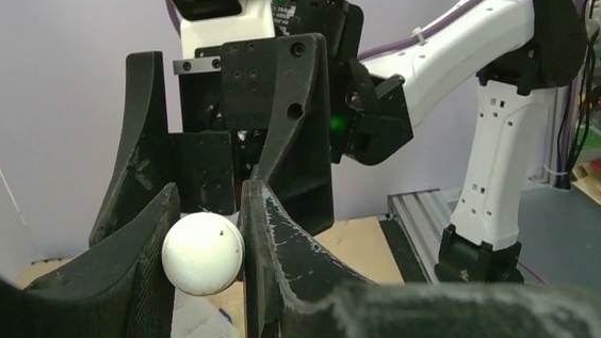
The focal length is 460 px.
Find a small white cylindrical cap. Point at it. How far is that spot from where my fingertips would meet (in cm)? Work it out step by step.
Where the fingertips would meet: at (218, 189), depth ≈ 14.8 cm
Small white cylindrical cap: at (204, 240), depth ≈ 10.8 cm
Forward = object depth − fingertip depth = 10.8 − 14.8 = -4.0 cm
Right of the fingertips ≈ -0.1 cm
Down from the fingertips ≈ 0.6 cm
Total distance = √(forward² + right² + down²) = √((-4.0)² + (-0.1)² + 0.6²) = 4.0 cm
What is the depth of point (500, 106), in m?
0.504
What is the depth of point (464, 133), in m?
0.837
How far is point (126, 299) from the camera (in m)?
0.069
